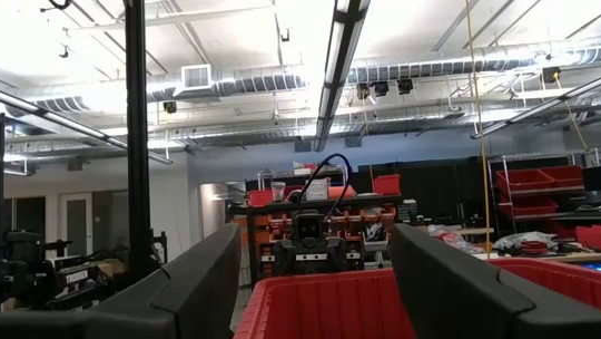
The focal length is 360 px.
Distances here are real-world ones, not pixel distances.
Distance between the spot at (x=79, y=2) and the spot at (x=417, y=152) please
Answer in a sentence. They're about 448 cm apart.
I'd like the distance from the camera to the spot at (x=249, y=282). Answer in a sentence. That's 276 cm.
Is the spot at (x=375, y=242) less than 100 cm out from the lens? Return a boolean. False
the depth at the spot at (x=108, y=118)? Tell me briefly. 476 cm.
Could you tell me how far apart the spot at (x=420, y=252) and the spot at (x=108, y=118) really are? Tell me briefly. ~542 cm
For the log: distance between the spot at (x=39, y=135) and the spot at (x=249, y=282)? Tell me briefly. About 436 cm apart.
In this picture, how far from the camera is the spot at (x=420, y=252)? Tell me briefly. 9 cm.
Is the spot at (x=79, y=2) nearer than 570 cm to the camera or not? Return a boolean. True
